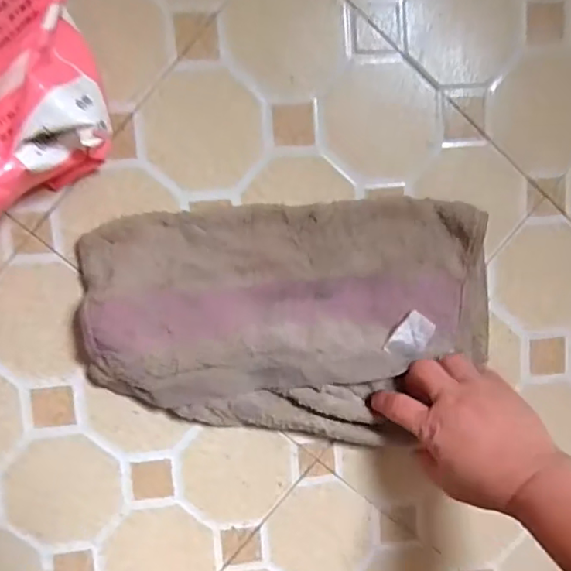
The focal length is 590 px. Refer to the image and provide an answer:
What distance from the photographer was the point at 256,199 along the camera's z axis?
1.552ft

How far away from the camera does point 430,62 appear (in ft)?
1.553

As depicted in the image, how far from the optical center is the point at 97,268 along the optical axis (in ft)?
1.457

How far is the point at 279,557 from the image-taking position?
51.4 cm

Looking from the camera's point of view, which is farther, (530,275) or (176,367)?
(530,275)

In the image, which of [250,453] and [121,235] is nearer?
[121,235]

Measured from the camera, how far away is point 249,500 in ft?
1.653

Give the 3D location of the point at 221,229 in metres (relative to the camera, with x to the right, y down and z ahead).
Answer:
(-0.050, -0.044, 0.464)

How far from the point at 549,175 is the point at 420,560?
1.163 ft

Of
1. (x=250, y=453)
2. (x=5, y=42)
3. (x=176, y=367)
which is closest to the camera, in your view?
(x=5, y=42)

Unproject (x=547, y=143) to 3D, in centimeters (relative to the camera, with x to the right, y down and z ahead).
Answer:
(21.7, -11.8, 48.9)

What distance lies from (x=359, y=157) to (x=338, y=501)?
0.294 metres

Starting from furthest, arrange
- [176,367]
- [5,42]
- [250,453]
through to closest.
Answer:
[250,453], [176,367], [5,42]

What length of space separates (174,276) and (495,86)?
301 mm

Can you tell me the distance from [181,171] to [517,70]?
0.933ft

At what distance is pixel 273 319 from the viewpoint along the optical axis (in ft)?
1.528

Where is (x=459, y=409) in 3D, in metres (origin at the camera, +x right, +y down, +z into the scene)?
(0.124, 0.089, 0.422)

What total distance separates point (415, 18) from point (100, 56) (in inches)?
9.60

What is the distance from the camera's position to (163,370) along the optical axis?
44.4cm

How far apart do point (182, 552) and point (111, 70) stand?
39.4 cm

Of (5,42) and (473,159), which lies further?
(473,159)

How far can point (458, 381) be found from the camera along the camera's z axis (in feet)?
1.458

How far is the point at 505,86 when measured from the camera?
0.481 meters
